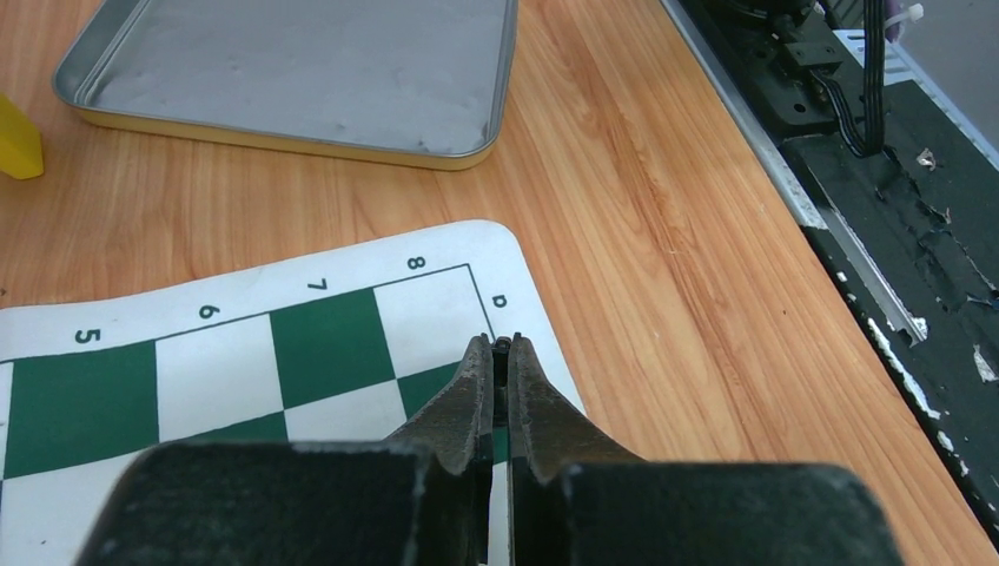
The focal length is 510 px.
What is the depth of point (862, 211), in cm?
23.5
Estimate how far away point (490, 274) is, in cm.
19.7
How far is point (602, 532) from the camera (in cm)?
3.1
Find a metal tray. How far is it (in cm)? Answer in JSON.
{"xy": [355, 79], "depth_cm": 23.6}
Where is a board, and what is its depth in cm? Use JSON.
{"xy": [303, 348], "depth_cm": 17.5}
